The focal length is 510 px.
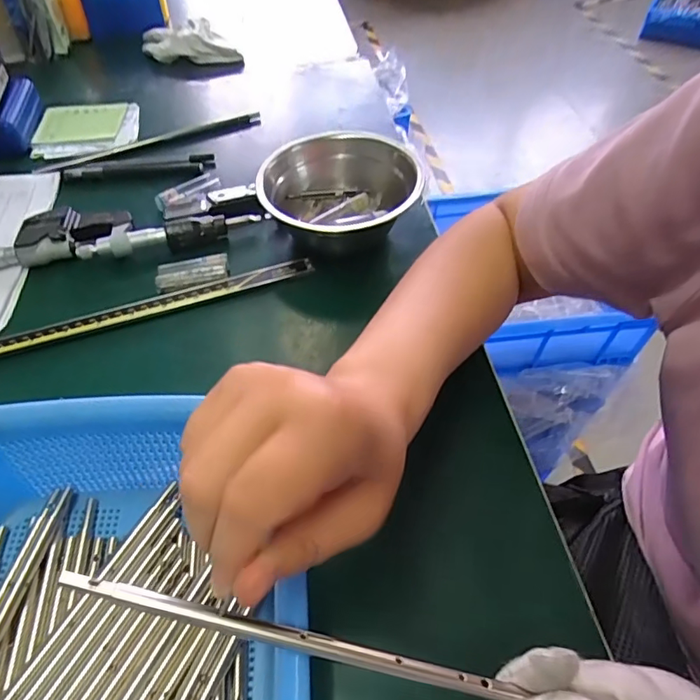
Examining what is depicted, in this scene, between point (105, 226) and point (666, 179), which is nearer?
point (666, 179)

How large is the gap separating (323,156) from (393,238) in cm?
9.4

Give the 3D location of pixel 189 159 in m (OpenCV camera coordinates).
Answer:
(-0.157, -0.179, 0.507)

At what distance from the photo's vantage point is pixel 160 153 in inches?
20.75

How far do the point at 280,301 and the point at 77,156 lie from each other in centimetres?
29.9

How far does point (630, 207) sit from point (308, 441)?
0.634ft

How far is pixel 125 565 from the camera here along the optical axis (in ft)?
0.811

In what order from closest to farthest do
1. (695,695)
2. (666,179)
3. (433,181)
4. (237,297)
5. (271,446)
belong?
(271,446), (695,695), (666,179), (237,297), (433,181)

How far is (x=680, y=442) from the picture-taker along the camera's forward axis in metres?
0.247

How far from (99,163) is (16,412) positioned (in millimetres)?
338

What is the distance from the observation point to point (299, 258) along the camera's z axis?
1.390 feet

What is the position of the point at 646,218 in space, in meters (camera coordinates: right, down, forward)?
(0.131, -0.056, 0.250)

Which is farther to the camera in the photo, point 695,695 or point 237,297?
point 237,297

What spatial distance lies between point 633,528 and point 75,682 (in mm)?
356

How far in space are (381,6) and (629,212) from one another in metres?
2.498

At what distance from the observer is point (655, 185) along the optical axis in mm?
244

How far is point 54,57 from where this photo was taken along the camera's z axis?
2.178 ft

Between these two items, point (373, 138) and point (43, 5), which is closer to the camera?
point (373, 138)

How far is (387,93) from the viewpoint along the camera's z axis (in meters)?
1.923

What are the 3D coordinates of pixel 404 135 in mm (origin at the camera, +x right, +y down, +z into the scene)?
(160, -671, 1760)

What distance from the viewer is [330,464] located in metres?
0.160

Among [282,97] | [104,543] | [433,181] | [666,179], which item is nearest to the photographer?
[666,179]

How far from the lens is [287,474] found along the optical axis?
14.7 cm
